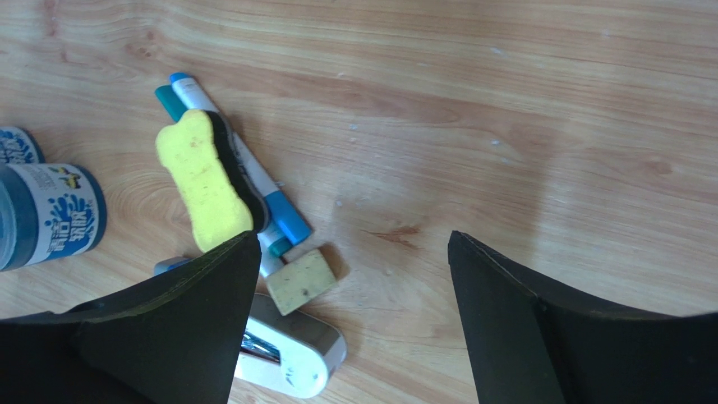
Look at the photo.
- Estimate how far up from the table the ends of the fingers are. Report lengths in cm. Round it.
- 4 centimeters.
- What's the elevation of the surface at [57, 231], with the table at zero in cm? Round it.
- 3 centimeters.
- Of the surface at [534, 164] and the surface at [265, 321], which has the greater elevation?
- The surface at [265, 321].
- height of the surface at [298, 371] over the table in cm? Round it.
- 3 centimeters.
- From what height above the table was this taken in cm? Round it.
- 18 centimeters.
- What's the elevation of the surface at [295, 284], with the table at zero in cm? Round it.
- 2 centimeters.
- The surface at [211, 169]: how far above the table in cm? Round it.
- 3 centimeters.
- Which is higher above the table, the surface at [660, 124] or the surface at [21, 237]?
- The surface at [21, 237].
